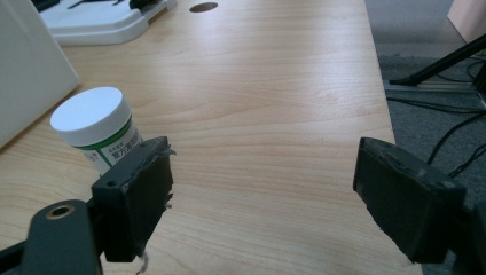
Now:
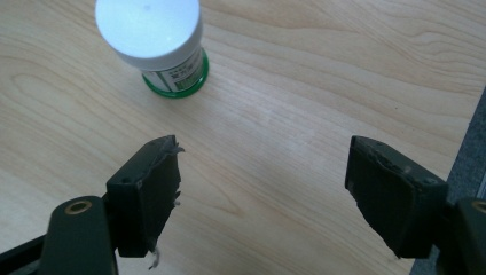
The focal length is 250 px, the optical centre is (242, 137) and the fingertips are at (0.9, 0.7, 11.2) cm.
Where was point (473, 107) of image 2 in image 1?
[388, 119]
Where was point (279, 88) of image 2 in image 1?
[216, 155]
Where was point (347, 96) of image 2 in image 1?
[276, 143]
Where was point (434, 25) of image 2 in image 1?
[326, 86]
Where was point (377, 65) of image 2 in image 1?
[293, 118]
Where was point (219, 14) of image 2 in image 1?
[160, 125]
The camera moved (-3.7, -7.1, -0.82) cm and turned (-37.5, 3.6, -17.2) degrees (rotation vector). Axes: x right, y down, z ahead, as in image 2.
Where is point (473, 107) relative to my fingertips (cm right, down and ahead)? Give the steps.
In image 1: (388, 119)
Lens distortion: small
Corrected for the turn = (388, 119) rotated by (37.5, -3.6, 17.2) degrees = (425, -16)
Parallax in y = -16 - 107 = -123 px
Pixels from centre = -16 - 137 = -153 px
Depth = (focal length * move down - pixels from centre * move ahead) / parallax = (250 * (-7.1) - (-153) * (-0.82)) / (-123) = (-1775 - 125.46) / (-123) = -1900.46 / (-123) = 15.5 cm
Right of the camera: about 14.5 cm
Down from the camera: about -1.9 cm
Offset = (right, down, depth) - fingertips = (14.5, -1.9, 15.5) - (0.9, 0.7, 11.2) = (13.6, -2.6, 4.3) cm
Would the fingertips close on that exact spot? no
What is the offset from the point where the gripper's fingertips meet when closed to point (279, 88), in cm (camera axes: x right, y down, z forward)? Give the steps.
In image 1: (216, 155)
Lens distortion: small
Corrected for the turn = (216, 155) rotated by (37.5, -3.6, 17.2) degrees = (216, -40)
Parallax in y = -40 - 88 = -128 px
Pixels from centre = -40 - 137 = -177 px
Depth = (focal length * move down - pixels from centre * move ahead) / parallax = (250 * (-7.1) - (-177) * (-0.82)) / (-128) = (-1775 - 145.14) / (-128) = -1920.14 / (-128) = 15.0 cm
Right of the camera = (x - centre x) * depth / focal length = (279 - 242) * 15.0 / 250 = 2.2 cm
Down from the camera = (y - centre y) * depth / focal length = (88 - 137) * 15.0 / 250 = -2.9 cm
Offset = (right, down, depth) - fingertips = (2.2, -2.9, 15.0) - (0.9, 0.7, 11.2) = (1.3, -3.6, 3.8) cm
Would the fingertips close on that exact spot? no
